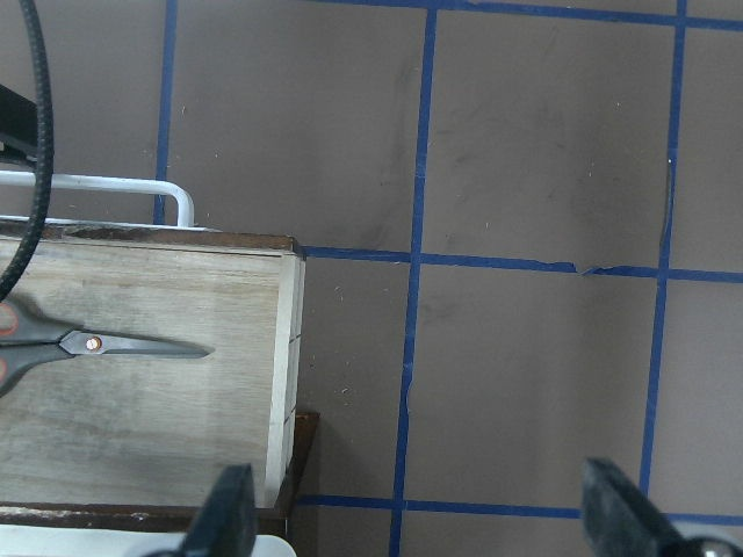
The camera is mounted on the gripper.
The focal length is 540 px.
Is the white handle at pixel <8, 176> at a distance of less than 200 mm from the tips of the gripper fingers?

No

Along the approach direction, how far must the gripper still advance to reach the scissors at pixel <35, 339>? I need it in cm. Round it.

22

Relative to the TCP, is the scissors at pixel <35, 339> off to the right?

No

